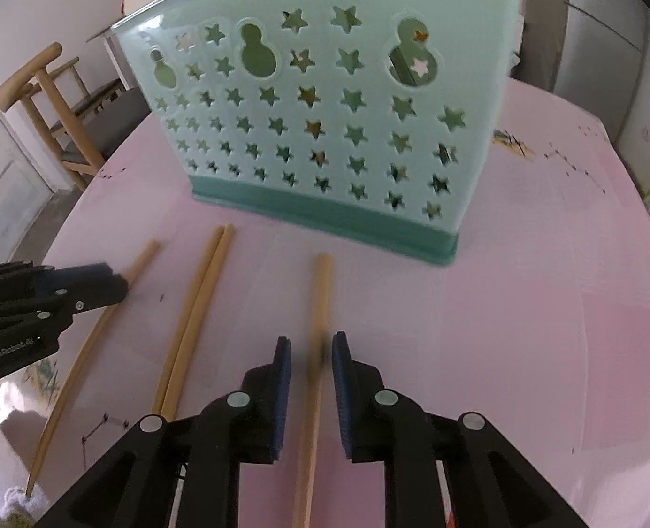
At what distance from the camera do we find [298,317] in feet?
0.465

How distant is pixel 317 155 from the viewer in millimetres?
128

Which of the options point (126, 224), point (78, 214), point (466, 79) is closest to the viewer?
point (466, 79)

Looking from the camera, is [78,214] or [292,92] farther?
[78,214]

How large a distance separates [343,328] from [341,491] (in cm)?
7.7

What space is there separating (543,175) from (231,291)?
25.6 centimetres

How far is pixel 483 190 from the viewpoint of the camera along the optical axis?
178mm

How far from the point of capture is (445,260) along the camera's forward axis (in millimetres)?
147

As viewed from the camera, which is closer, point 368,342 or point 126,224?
point 368,342

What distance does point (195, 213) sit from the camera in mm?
191

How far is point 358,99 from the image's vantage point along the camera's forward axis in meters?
0.095

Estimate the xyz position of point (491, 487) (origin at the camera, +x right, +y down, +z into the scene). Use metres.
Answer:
(0.039, 0.050, 0.042)

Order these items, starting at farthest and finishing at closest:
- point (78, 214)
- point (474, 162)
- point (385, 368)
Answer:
point (78, 214)
point (385, 368)
point (474, 162)

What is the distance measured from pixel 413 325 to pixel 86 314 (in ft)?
0.706

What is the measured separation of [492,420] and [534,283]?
0.272 feet

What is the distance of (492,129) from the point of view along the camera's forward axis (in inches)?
3.24

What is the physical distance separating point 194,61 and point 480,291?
0.183 meters

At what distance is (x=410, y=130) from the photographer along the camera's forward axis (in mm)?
98

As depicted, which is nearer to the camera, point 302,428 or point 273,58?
point 273,58

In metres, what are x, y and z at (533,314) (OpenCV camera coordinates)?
(0.115, 0.026, 0.127)

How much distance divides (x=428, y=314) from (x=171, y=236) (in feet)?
0.563

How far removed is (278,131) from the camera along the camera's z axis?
12.4 centimetres

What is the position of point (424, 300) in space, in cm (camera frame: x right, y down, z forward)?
(5.1, 1.8, 14.0)
